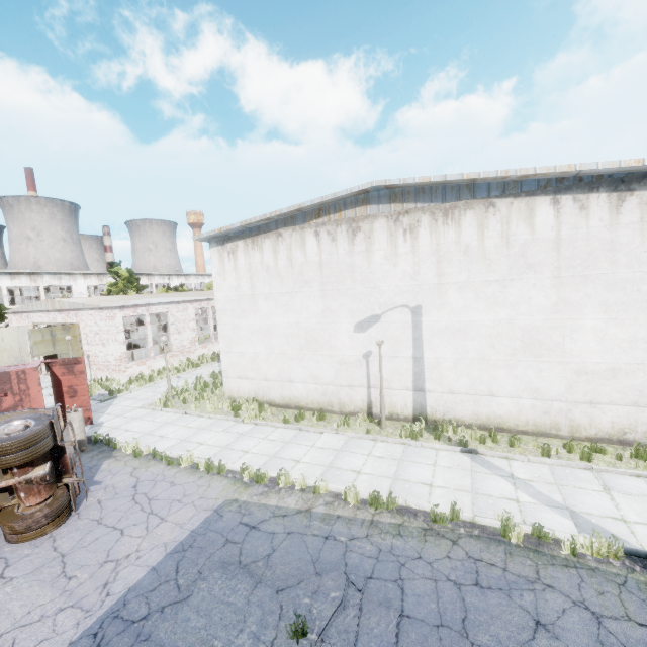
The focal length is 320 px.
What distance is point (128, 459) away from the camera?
11.1 meters

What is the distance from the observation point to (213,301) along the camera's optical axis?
95.7 ft

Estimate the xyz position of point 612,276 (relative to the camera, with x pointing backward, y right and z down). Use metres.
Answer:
(-9.55, 8.52, -1.39)

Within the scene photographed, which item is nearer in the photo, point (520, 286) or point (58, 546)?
point (58, 546)

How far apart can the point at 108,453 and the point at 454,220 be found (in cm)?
1465

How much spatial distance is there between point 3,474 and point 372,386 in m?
10.9

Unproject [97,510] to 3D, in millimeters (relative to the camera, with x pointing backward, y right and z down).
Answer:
(-8500, -5937, 4901)

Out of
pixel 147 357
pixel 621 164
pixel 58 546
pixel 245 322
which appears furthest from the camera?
pixel 147 357

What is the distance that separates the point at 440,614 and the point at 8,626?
7.35 m

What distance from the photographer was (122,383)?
20953mm

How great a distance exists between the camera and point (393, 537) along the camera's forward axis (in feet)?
22.9

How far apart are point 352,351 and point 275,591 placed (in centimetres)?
843

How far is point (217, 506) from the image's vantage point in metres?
8.32

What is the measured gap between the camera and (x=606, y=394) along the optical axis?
9.98 m

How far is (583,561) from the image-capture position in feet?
20.0

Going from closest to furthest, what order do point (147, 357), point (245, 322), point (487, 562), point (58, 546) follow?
point (487, 562)
point (58, 546)
point (245, 322)
point (147, 357)

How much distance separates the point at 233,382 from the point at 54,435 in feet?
27.1

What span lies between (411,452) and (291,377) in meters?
6.15

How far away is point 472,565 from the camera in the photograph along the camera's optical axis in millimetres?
6164

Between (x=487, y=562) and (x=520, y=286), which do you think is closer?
(x=487, y=562)

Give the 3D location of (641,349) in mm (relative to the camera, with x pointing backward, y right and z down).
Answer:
(-9492, 9329, 756)

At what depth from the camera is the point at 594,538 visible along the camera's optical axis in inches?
260

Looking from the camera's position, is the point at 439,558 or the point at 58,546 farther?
the point at 58,546
